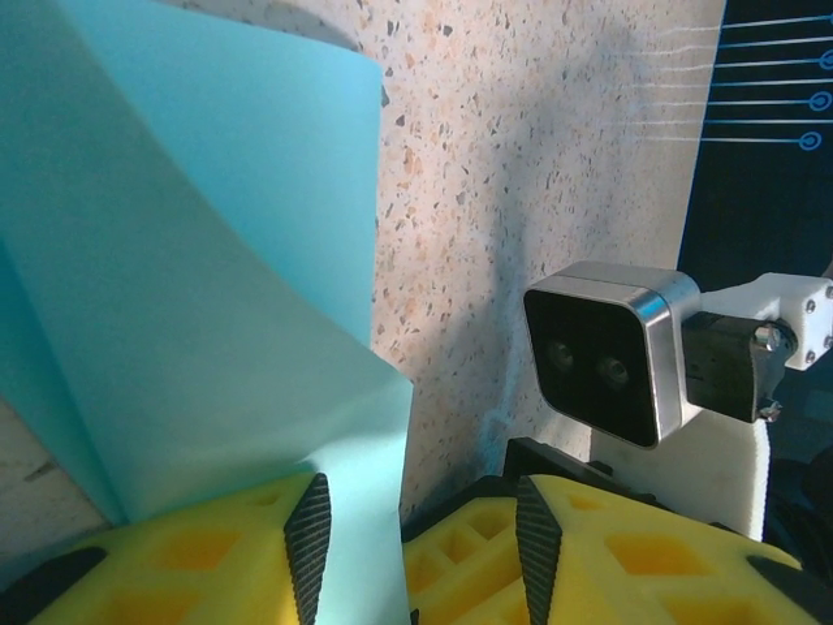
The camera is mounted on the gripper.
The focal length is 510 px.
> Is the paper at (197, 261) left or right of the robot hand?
left
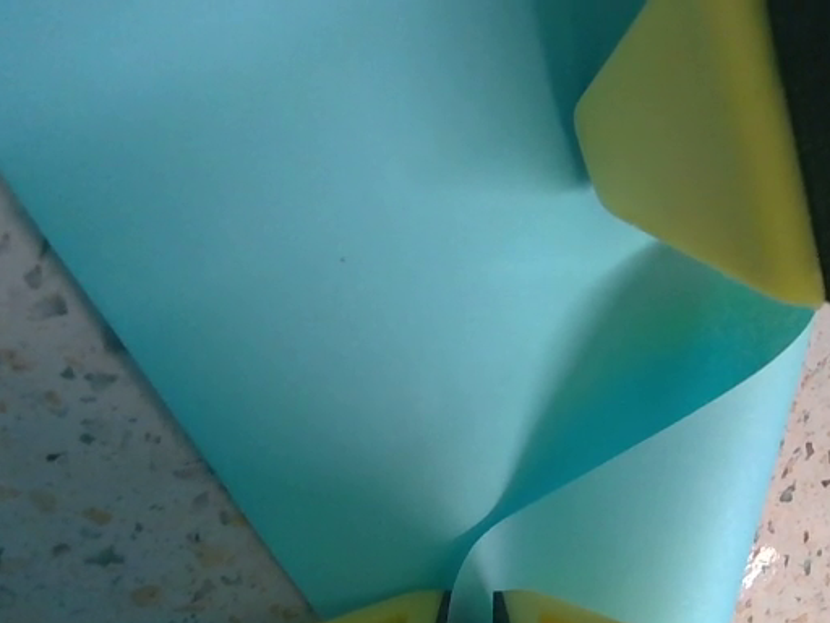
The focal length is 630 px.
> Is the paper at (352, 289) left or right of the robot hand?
left
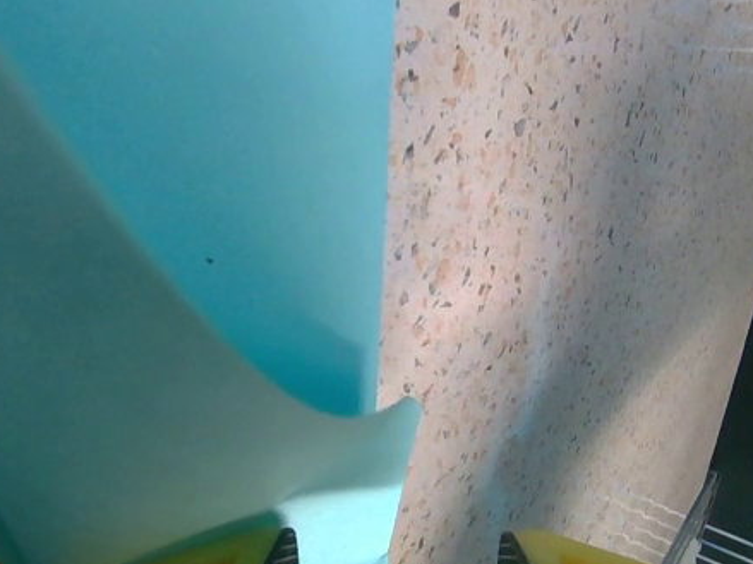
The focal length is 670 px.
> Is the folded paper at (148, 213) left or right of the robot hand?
left
